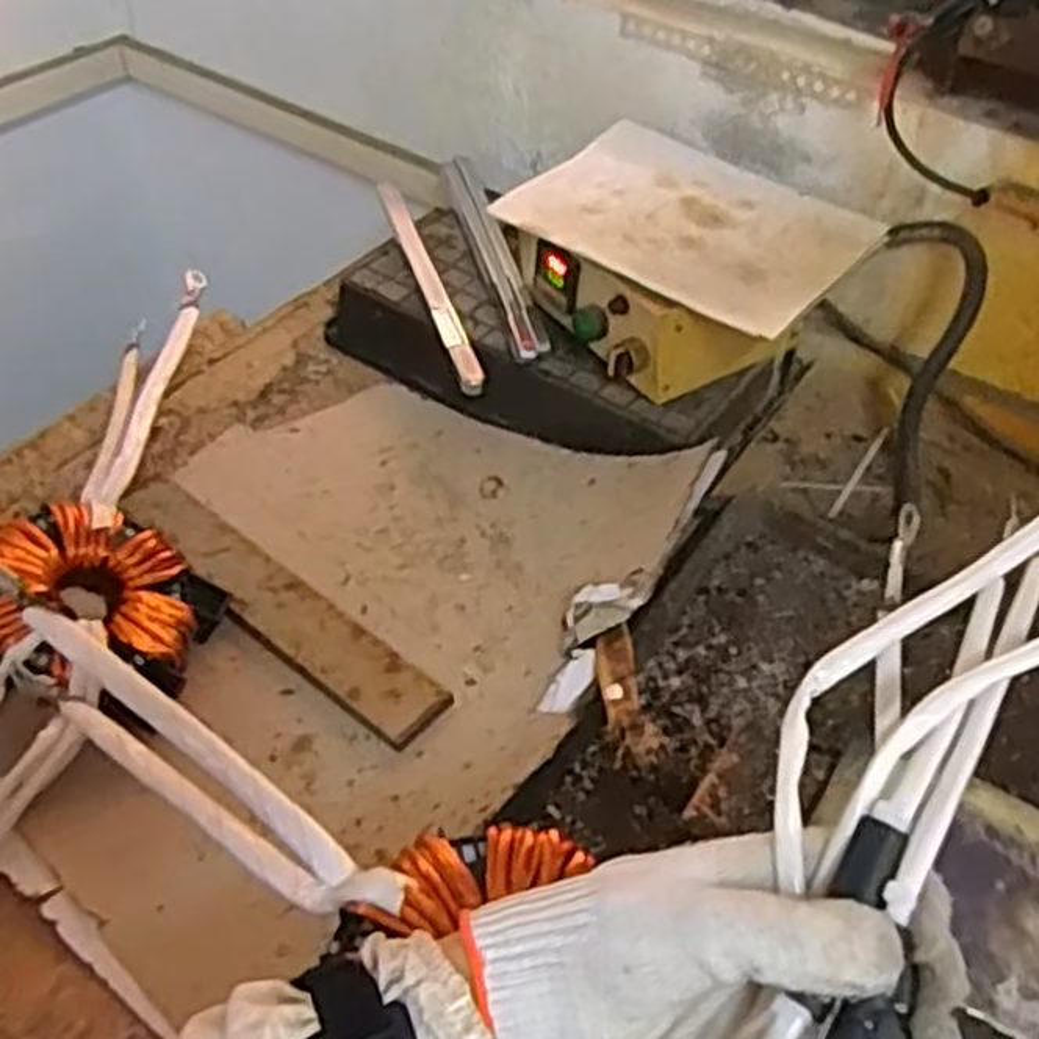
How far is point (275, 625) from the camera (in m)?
0.746
